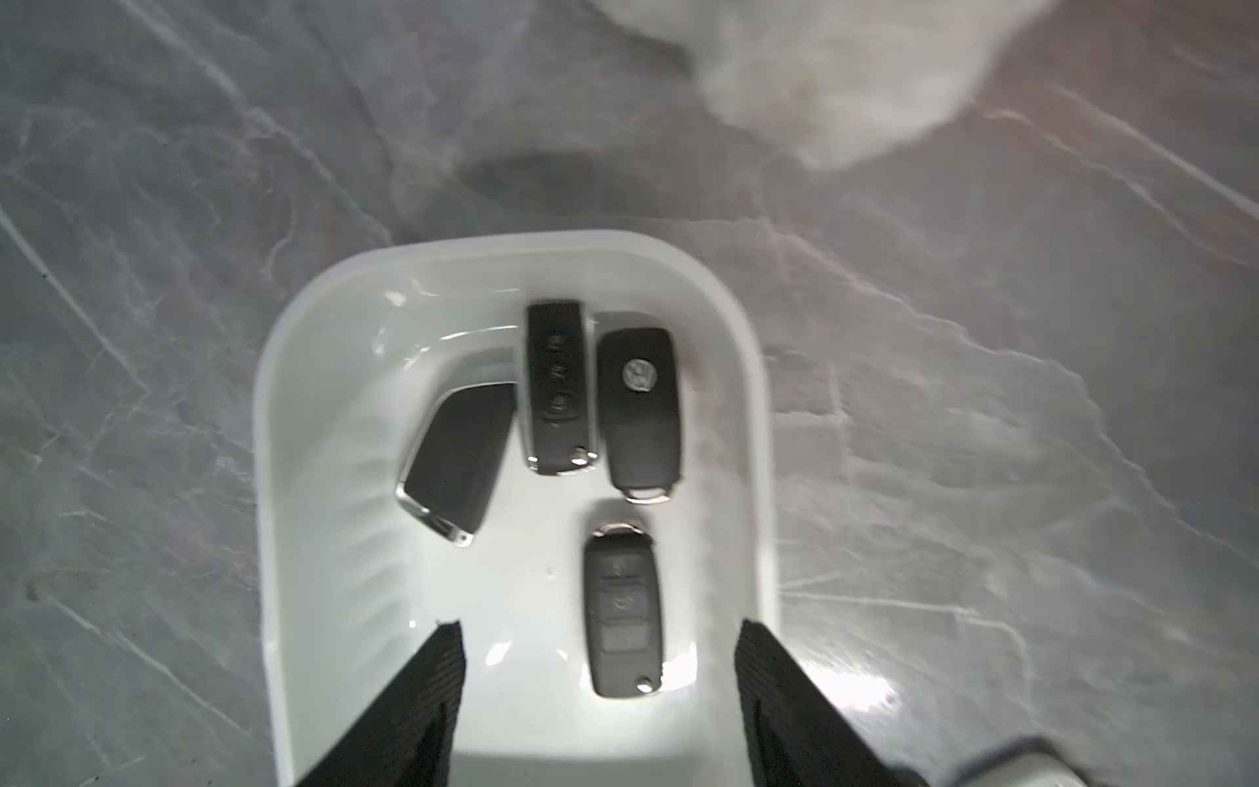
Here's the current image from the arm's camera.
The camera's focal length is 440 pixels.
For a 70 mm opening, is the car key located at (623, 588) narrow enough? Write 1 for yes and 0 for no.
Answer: 1
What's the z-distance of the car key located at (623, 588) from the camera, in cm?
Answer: The car key located at (623, 588) sits about 18.4 cm away.
